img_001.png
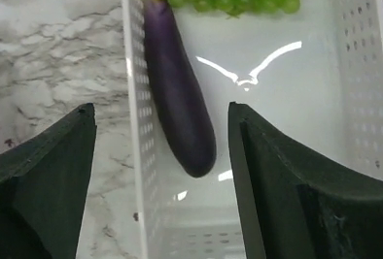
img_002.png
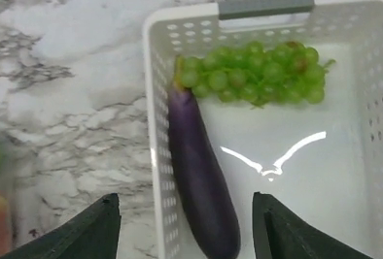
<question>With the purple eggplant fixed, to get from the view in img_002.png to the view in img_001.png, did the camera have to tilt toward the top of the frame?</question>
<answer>no</answer>
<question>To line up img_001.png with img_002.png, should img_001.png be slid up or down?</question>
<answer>down</answer>
